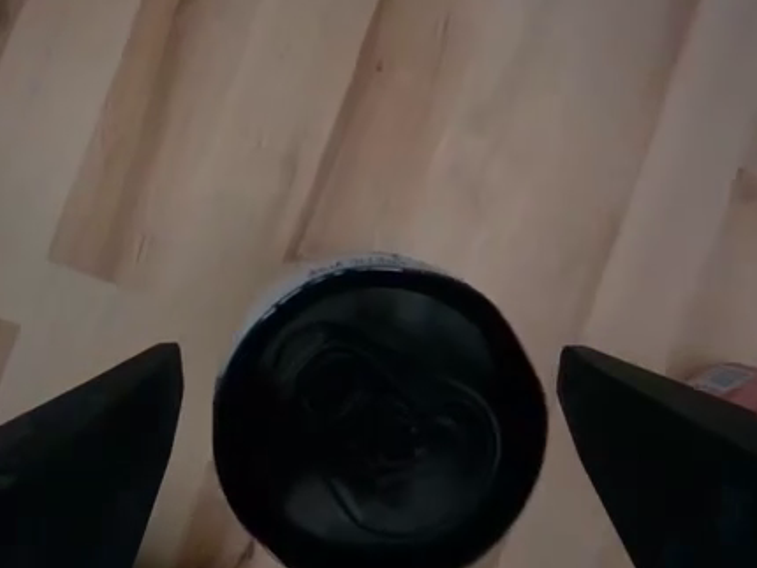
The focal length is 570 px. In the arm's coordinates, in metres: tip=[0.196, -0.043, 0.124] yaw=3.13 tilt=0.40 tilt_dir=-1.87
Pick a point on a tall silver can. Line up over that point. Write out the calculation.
Tall silver can: at (379, 415)
Spot straight below the gripper: (383, 375)
Gap right in the image ≈ -0.004 m
Gap up in the image ≈ -0.005 m
Image right, in the arm's axes = (cos(yaw), sin(yaw)) = (cos(3.13), sin(3.13)) = (-1.000, 0.012)
Image up, in the arm's axes = (-sin(yaw), cos(yaw)) = (-0.012, -1.000)
Move = gap right · image right + gap up · image up = -0.004 · (-1.000, 0.012) + (-0.005) · (-0.012, -1.000) = (0.004, 0.005) m
Target = tip + move = (0.196, -0.043) + (0.004, 0.005) = (0.200, -0.038) m
Distance to move = √(0.004² + 0.005²) = 0.006 m
Lined up already (within 0.02 m)? 0.006 < 0.02, so yes
